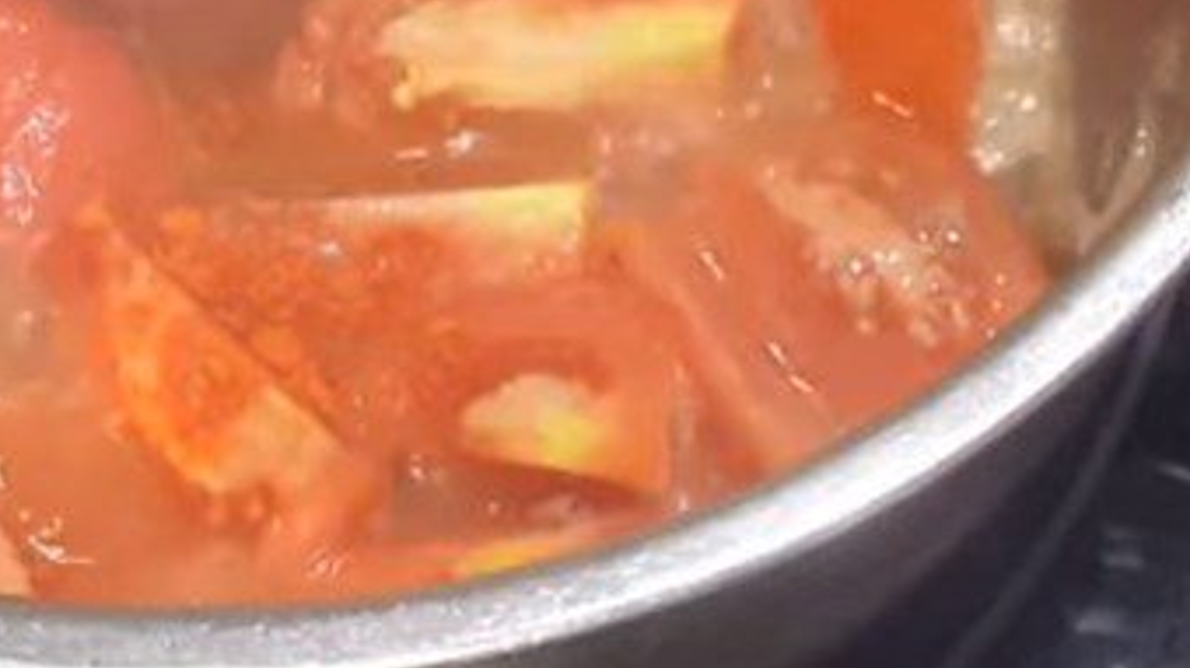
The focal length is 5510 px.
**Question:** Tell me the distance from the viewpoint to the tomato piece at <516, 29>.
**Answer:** 18.1 inches

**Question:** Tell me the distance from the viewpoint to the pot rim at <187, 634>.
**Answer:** 14.1 inches

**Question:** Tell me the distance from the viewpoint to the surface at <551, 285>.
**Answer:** 17.2 inches

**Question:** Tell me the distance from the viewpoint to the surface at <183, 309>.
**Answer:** 17.2 inches

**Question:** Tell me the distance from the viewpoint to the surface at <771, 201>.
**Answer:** 17.5 inches

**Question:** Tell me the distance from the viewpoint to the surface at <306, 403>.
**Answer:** 16.9 inches

